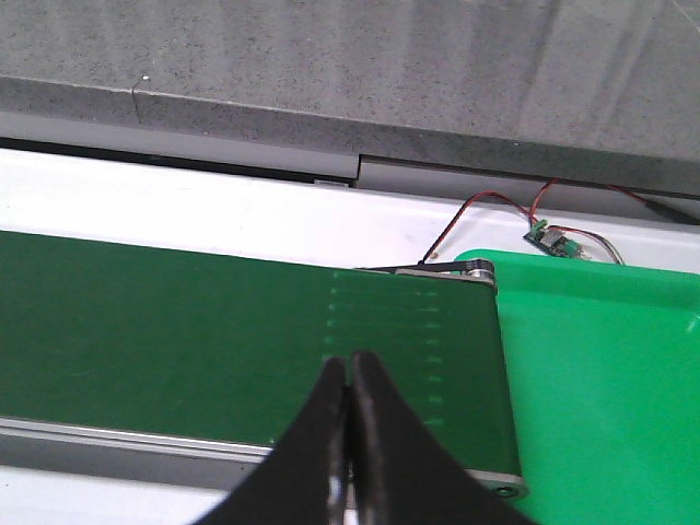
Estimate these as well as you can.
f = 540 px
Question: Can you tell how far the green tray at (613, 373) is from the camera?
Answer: 0.442 m

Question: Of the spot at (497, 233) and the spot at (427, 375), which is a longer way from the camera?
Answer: The spot at (497, 233)

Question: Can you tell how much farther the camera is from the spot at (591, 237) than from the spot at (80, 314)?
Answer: 0.173 m

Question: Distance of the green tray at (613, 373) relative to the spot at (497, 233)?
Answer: 0.178 m

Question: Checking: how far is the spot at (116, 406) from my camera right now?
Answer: 0.321 m

